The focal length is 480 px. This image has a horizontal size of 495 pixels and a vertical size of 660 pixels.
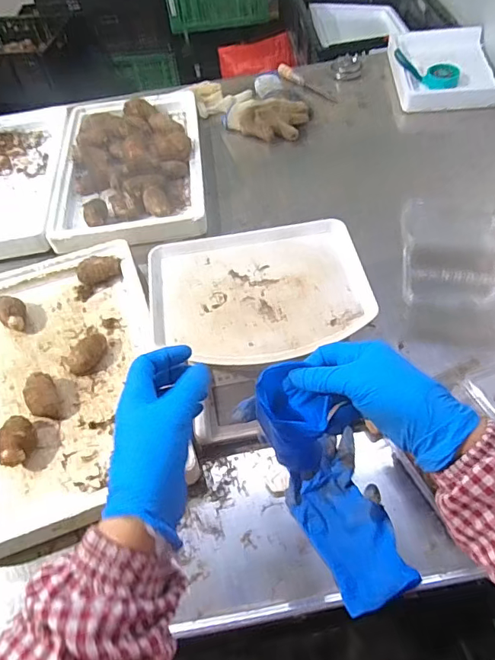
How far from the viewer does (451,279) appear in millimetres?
806

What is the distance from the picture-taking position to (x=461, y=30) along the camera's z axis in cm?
134.3

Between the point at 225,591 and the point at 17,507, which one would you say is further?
the point at 17,507

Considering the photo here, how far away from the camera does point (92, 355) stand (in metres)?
0.73

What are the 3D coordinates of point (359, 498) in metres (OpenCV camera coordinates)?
(0.139, 0.208, 0.588)

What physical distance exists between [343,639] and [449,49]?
1.51 metres

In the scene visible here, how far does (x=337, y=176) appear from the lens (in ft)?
3.37

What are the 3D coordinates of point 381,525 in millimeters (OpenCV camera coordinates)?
(158, 231, 563)

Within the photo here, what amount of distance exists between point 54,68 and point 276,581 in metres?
2.58

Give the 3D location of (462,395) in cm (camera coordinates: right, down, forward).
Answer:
(28.0, 8.5, 62.0)

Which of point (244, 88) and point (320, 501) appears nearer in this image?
point (320, 501)

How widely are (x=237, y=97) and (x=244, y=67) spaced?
969mm

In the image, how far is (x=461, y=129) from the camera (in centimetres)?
109.3

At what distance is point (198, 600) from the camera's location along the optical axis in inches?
21.73

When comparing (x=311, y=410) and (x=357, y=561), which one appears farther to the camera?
(x=357, y=561)

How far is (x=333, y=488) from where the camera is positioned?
602 millimetres

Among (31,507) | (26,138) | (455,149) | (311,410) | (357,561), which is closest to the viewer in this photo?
(311,410)

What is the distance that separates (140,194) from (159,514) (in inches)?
29.96

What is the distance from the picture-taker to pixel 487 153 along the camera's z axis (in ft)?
3.29

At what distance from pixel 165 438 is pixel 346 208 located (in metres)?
0.76

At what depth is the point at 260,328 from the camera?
0.63 meters

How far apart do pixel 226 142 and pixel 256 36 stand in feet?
5.61

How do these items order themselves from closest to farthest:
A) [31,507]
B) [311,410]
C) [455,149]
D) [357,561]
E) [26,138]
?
[311,410]
[357,561]
[31,507]
[455,149]
[26,138]
